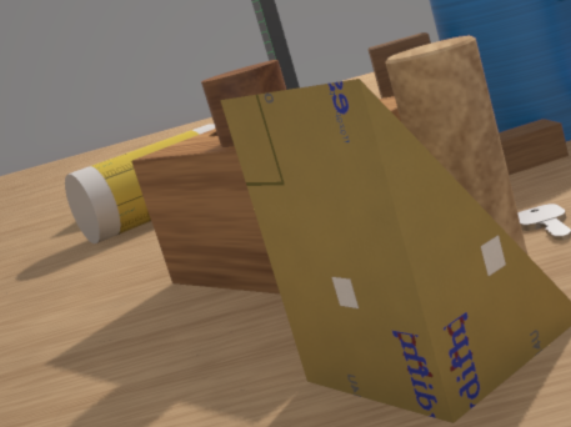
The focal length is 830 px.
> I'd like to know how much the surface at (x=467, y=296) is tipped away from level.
90 deg
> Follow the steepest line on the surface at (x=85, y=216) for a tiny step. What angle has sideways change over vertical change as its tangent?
0 deg
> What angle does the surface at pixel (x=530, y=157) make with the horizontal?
90 deg
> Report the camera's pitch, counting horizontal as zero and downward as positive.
13 deg
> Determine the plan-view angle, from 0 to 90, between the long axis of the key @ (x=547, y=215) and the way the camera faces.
3 deg
